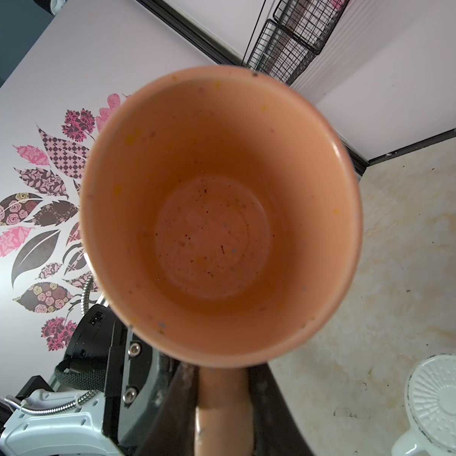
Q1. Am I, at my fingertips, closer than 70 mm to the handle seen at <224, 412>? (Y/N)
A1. Y

